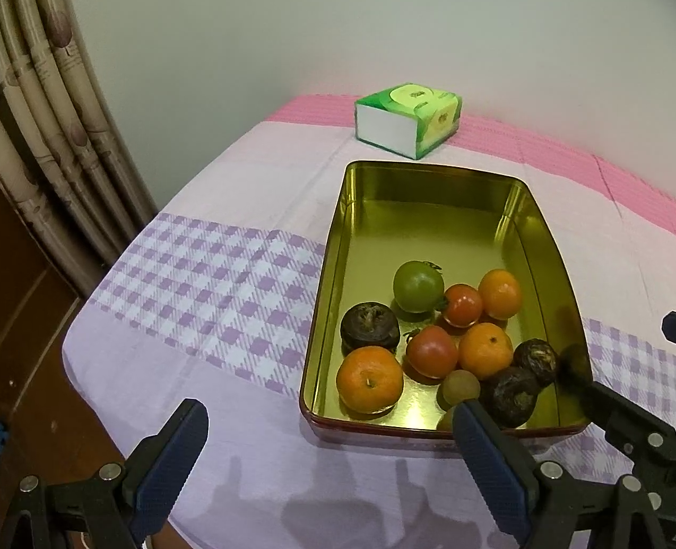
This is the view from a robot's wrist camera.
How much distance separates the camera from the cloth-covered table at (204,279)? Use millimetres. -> The depth is 277 mm.
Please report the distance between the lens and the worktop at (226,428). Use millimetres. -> Close to 190 mm.
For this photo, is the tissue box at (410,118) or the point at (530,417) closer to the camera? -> I'd say the point at (530,417).
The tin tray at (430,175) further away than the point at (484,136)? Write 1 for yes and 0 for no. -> 0
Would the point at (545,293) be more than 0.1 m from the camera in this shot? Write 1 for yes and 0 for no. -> 1
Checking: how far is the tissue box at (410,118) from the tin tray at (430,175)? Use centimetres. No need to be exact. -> They're about 11 cm apart.
